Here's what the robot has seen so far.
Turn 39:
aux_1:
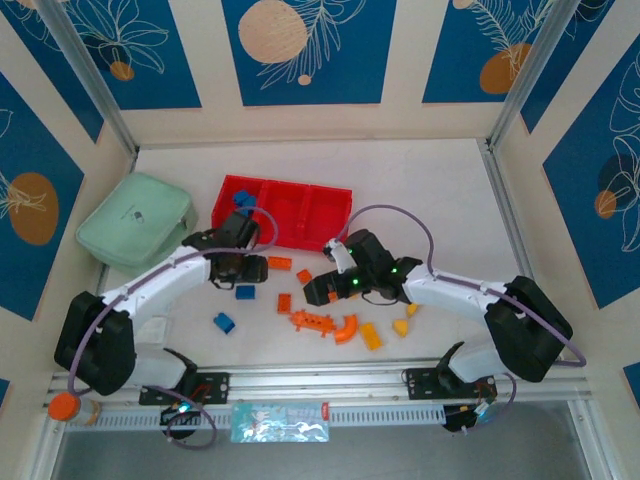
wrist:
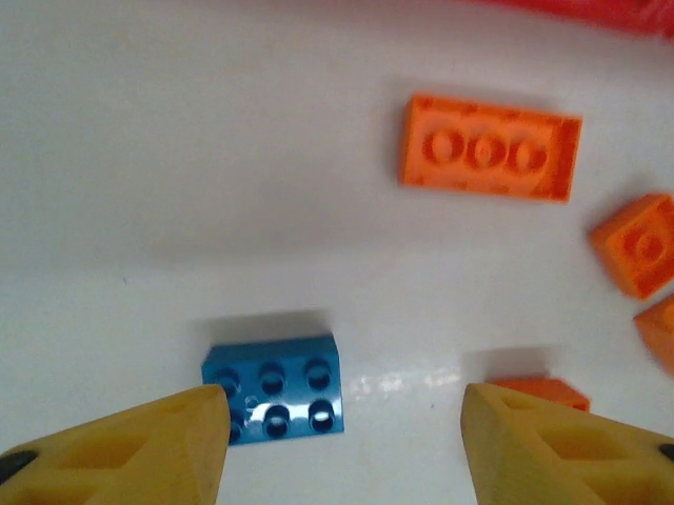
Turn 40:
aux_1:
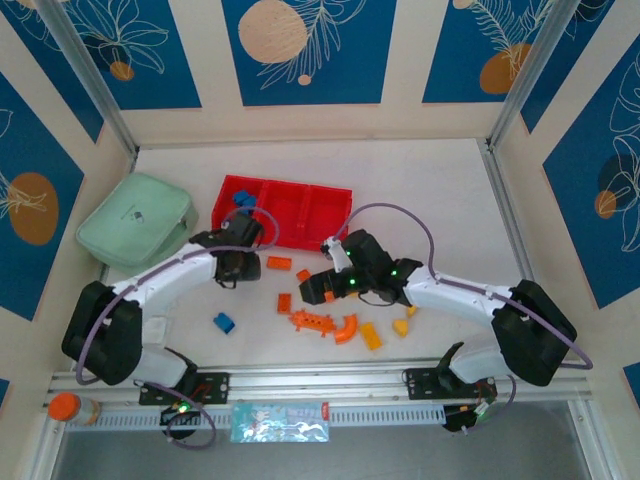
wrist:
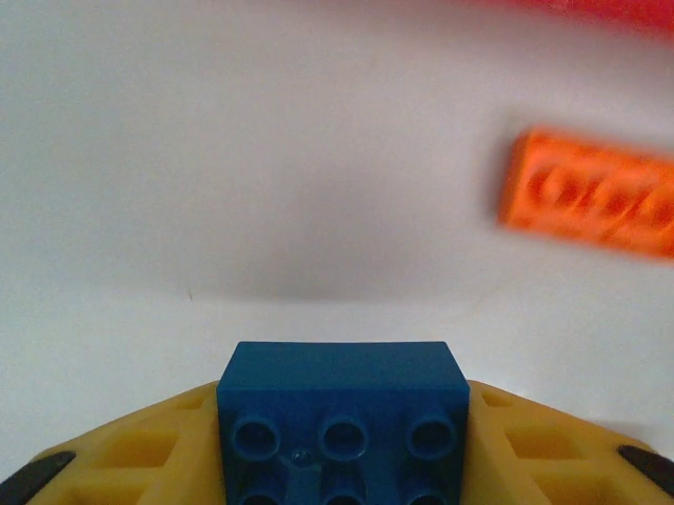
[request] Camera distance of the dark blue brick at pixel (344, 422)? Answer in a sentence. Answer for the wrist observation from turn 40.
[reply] The camera sees the dark blue brick at pixel (344, 422) at a depth of 7.3 centimeters.
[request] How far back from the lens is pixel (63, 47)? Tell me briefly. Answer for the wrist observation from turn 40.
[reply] The z-distance from the camera to pixel (63, 47) is 13.4 centimeters.
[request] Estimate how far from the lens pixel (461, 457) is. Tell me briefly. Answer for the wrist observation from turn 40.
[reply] Along the camera's viewing axis, pixel (461, 457) is 6.7 centimeters out.
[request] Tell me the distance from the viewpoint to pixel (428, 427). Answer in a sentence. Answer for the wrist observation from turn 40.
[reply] Relative to the camera, pixel (428, 427) sits at a depth of 8.0 centimeters.
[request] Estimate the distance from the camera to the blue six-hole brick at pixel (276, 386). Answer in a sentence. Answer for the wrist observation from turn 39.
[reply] By my estimate, the blue six-hole brick at pixel (276, 386) is 14.5 centimeters from the camera.
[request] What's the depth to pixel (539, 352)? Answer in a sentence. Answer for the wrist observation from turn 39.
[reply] From where the picture was taken, pixel (539, 352) is about 17.6 centimeters away.
